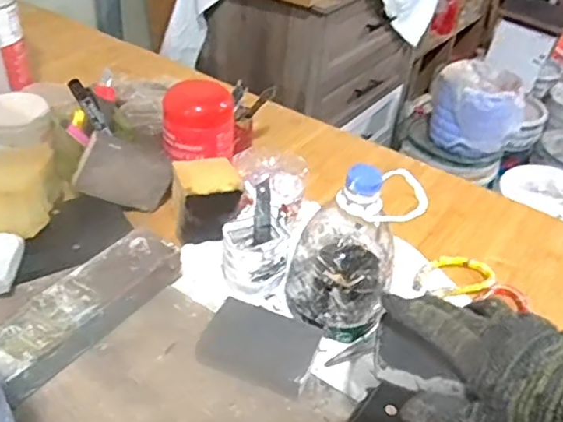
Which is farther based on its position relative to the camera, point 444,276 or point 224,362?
point 444,276

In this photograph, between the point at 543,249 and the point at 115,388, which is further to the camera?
the point at 543,249

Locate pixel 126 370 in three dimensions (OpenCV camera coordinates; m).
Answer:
(-0.137, 0.141, 0.518)

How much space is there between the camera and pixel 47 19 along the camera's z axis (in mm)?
1214

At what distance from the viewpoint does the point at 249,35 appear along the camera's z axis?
1527 millimetres

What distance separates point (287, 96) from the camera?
1.597m

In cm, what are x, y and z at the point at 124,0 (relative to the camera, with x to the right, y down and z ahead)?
(-40.9, -55.0, 152.7)

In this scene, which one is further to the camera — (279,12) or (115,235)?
(279,12)

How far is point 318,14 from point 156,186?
33.16 inches

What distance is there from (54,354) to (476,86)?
1.602 meters

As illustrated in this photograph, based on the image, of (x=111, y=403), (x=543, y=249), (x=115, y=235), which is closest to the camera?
(x=111, y=403)

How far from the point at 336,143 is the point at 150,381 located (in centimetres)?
50.0

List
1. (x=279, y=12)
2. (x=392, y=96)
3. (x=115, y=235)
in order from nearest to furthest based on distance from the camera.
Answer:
(x=115, y=235), (x=279, y=12), (x=392, y=96)

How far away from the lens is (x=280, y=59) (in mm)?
1529

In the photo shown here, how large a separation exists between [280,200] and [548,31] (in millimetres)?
1883

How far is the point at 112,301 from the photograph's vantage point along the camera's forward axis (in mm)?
537

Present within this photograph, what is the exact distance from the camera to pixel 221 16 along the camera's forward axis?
152.7cm

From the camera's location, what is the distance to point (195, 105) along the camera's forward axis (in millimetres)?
690

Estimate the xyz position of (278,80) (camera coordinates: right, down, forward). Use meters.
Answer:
(-0.009, -0.350, 1.581)

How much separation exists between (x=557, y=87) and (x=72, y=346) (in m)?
2.399

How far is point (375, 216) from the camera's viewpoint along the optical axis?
0.529 m

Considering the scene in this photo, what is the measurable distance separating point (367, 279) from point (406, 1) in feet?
4.541

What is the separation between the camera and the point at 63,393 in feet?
1.625
